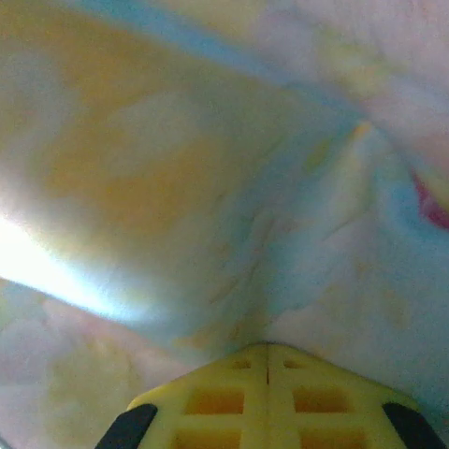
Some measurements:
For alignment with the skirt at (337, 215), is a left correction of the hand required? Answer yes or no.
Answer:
No
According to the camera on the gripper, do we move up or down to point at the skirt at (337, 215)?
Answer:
up
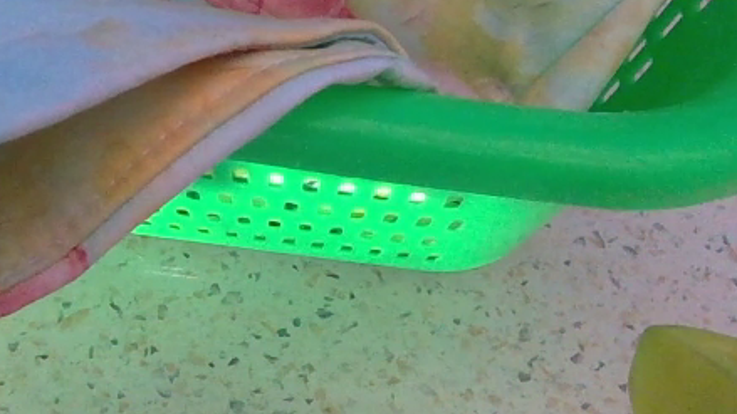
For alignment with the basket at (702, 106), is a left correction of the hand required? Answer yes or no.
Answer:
No
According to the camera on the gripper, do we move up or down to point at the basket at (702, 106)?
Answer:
up
